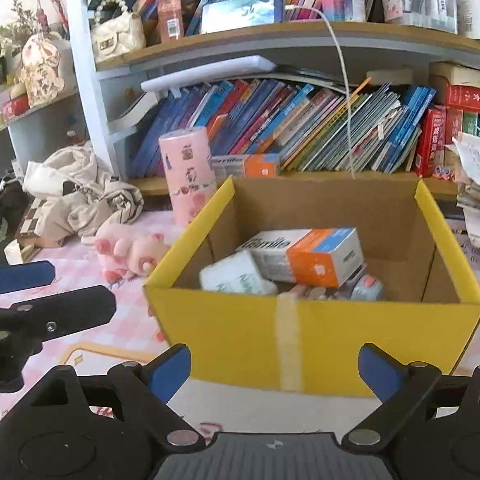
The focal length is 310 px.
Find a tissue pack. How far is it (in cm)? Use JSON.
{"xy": [238, 278], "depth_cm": 23.7}
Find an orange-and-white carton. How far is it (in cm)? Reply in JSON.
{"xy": [308, 255], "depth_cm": 30.0}
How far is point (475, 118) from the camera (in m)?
0.459
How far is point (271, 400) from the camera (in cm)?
26.0
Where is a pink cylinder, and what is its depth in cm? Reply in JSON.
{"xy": [188, 173], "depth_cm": 46.0}
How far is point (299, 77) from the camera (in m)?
0.475
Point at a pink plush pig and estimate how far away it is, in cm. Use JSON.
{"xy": [130, 251], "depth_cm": 38.9}
